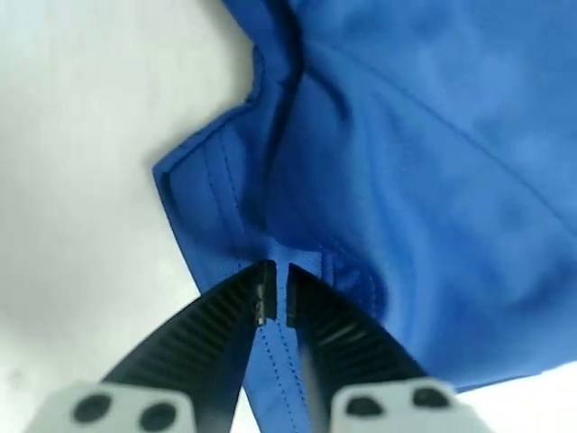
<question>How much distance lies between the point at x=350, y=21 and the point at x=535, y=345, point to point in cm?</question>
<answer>12 cm</answer>
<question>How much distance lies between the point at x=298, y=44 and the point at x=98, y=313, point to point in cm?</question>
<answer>11 cm</answer>
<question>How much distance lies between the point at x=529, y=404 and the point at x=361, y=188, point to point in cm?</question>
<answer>12 cm</answer>
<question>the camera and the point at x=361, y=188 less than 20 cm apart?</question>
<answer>yes</answer>
